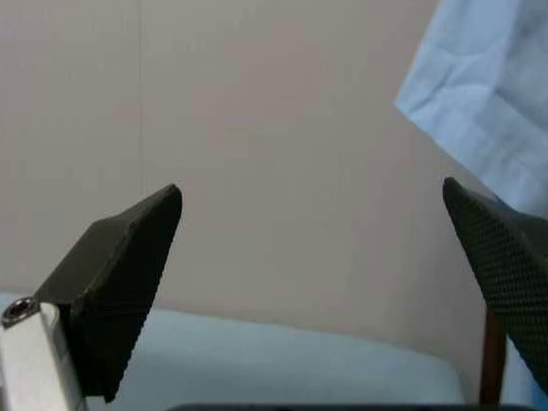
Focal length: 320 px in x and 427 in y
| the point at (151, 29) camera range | 0.64 m |
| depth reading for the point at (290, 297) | 0.67 m |
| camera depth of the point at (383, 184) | 0.60 m |
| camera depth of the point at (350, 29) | 0.58 m |
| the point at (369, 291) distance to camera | 0.63 m |
